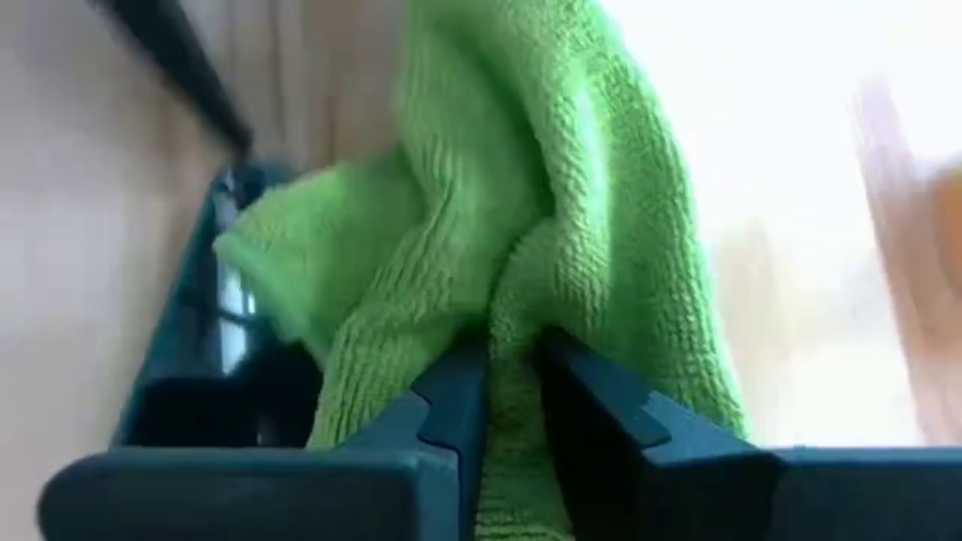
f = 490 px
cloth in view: Yes.
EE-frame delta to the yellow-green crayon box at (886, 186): Yellow-green crayon box not visible.
